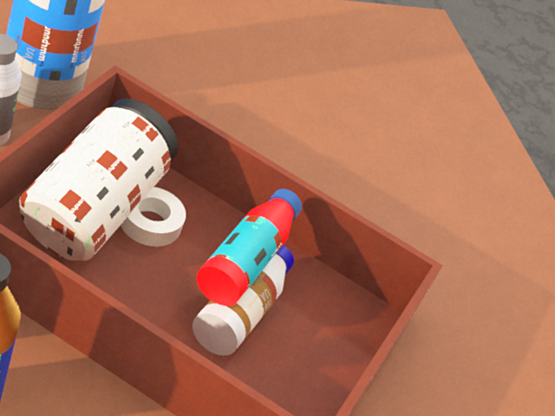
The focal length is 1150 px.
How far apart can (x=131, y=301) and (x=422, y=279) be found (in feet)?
0.913

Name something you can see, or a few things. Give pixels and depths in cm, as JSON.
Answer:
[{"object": "bottle", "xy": [248, 249], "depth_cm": 100.1}]

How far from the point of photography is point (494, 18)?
286.6 cm

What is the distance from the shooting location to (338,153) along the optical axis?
1.279 metres

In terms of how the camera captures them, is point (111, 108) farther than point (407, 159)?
No

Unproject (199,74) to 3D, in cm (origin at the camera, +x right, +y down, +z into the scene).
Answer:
(-8.9, -15.2, 130.3)

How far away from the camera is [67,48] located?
1131 mm

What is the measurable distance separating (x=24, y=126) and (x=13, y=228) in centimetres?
14.6

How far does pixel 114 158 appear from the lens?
1016 mm

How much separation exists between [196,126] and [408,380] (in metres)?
0.320

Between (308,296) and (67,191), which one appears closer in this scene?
(67,191)

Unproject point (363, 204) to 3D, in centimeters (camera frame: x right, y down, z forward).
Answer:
(9.3, -0.4, 123.2)

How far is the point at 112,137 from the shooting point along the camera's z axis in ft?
3.368

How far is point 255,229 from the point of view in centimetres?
101.8

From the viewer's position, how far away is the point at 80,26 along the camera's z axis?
3.668 ft

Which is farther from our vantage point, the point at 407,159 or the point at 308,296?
the point at 407,159

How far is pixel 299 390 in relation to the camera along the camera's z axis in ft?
3.350

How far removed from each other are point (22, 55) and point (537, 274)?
0.587m
